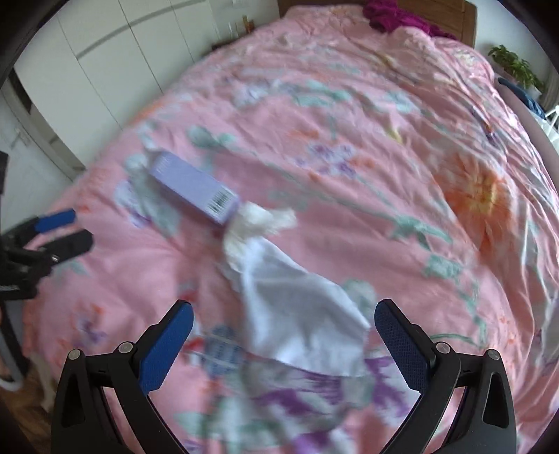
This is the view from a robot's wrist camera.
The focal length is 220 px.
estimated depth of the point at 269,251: 210 mm.
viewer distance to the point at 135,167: 245 mm.
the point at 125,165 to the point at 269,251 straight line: 256 mm.
